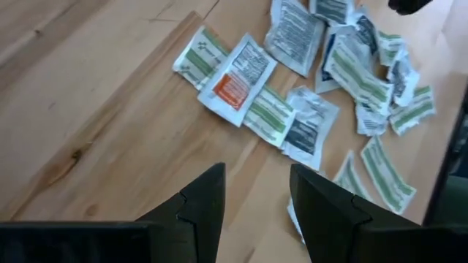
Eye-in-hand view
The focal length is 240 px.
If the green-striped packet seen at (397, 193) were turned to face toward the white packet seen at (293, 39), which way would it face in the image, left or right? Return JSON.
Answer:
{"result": "left"}
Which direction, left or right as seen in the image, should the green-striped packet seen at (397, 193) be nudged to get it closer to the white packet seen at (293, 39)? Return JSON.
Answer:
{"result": "left"}
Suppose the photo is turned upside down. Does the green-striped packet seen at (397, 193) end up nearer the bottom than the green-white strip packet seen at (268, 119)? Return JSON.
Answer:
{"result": "no"}
